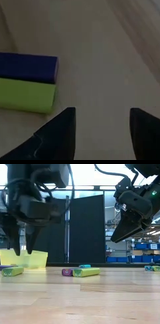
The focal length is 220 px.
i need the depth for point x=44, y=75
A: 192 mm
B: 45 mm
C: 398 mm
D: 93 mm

A: 192 mm

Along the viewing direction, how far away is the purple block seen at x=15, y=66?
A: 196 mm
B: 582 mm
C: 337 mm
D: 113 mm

A: 196 mm

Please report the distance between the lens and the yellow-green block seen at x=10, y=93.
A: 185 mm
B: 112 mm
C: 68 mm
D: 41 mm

A: 185 mm

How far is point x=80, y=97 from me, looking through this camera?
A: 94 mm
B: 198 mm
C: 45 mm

B: 198 mm

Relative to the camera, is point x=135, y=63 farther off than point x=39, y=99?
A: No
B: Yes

B: Yes

